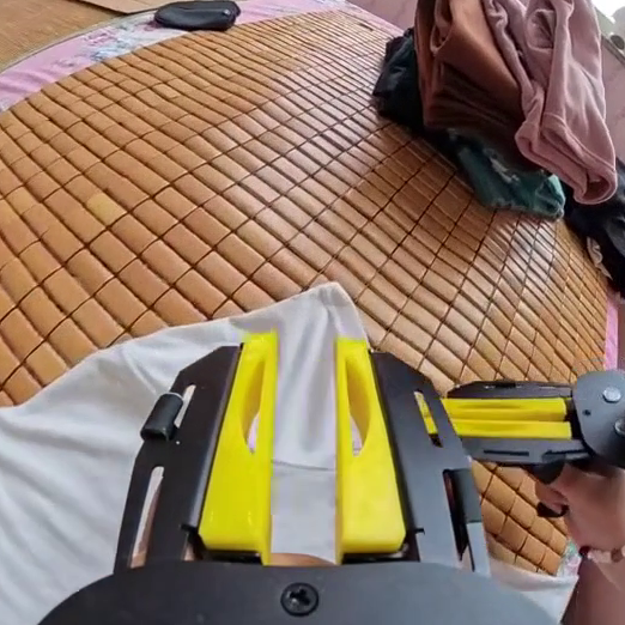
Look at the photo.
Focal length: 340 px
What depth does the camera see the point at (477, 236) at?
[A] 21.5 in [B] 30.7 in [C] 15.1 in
C

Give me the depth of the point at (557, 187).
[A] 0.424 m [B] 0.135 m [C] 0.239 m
A

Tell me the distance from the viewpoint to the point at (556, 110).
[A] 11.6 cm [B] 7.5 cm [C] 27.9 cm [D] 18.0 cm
C

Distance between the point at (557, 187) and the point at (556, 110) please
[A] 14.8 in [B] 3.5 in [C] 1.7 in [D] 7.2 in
D

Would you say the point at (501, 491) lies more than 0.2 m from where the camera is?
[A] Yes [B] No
A

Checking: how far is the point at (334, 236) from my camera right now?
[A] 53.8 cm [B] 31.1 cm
B

